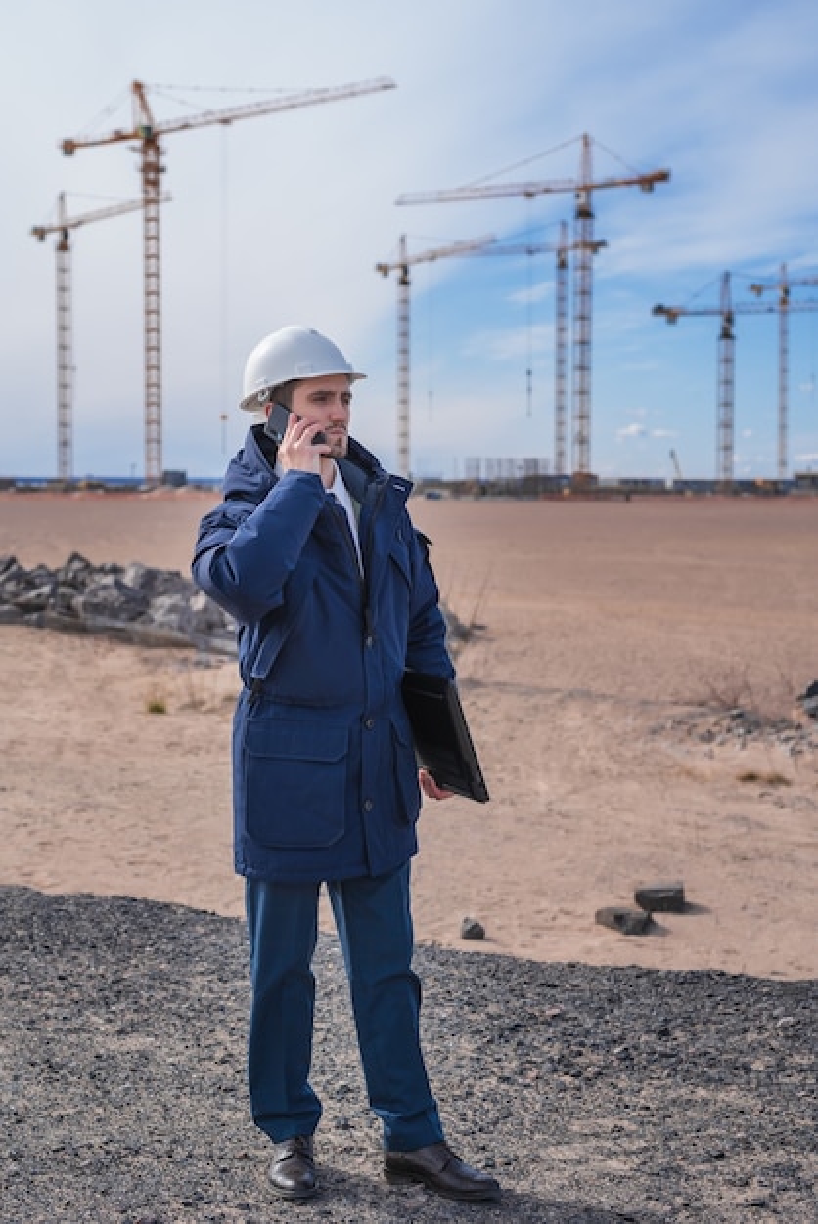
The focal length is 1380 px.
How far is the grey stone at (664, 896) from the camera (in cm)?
707.4
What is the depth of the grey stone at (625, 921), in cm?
669.1
